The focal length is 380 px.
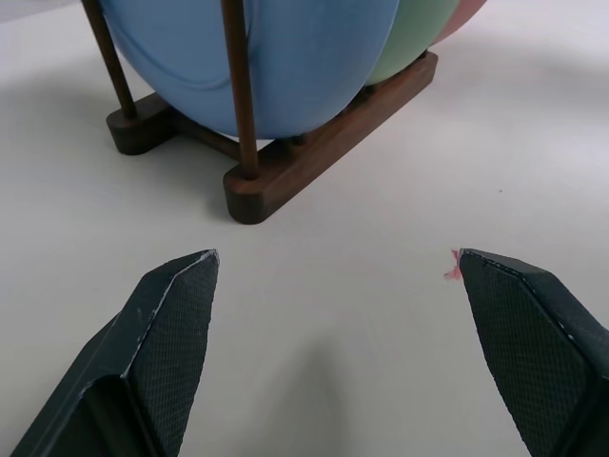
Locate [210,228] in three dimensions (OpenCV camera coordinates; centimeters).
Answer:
(-4.5, -0.1, 18.1)

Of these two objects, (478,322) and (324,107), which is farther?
(324,107)

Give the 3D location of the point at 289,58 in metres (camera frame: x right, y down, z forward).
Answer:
(-0.005, -0.063, 0.138)

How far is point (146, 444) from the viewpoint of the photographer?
62mm

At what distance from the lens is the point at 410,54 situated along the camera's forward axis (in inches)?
8.00

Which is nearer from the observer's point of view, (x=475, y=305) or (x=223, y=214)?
(x=475, y=305)

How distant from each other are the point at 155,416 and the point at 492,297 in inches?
2.89

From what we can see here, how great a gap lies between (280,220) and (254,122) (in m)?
0.049

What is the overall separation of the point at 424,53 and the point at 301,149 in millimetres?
152

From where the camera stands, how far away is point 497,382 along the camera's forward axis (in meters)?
0.084

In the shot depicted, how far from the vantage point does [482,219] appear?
18.7 centimetres

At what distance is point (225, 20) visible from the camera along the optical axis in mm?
130

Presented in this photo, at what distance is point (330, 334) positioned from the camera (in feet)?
0.459

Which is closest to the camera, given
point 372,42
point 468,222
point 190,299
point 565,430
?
point 565,430

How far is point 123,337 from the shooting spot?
62mm

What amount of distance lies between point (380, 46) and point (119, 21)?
130 mm

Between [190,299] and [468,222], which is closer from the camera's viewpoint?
[190,299]

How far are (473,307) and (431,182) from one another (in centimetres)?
12.5

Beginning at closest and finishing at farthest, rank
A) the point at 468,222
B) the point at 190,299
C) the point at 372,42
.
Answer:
the point at 190,299
the point at 372,42
the point at 468,222

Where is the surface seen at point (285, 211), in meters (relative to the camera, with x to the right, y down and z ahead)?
(-0.009, -0.009, 0.191)

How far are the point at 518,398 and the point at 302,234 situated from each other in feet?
0.388

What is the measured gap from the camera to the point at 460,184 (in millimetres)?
207

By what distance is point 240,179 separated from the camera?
179mm
